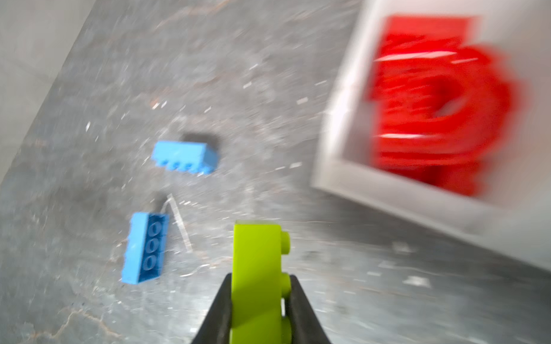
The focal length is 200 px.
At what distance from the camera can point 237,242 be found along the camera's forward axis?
0.254 feet

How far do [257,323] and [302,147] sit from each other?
0.16 metres

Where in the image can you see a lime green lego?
[254,247]

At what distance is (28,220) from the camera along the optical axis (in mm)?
279

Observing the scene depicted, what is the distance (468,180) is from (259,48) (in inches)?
9.45

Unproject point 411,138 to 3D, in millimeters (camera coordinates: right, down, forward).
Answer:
(97, -22, 151)

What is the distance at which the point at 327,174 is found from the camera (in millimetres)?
160

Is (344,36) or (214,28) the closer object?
(344,36)

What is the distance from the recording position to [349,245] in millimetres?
183

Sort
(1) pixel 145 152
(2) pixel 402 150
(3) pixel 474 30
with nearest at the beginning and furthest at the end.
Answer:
(2) pixel 402 150 < (3) pixel 474 30 < (1) pixel 145 152

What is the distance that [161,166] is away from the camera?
246mm

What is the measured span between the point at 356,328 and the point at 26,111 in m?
0.66

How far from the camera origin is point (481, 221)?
133 millimetres

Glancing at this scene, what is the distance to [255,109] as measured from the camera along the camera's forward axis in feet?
0.77

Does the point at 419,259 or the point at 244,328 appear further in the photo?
the point at 419,259

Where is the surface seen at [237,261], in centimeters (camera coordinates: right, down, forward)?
(-1.5, 3.2, 7.6)

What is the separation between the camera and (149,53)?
0.980 feet

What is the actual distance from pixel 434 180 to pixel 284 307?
0.14m
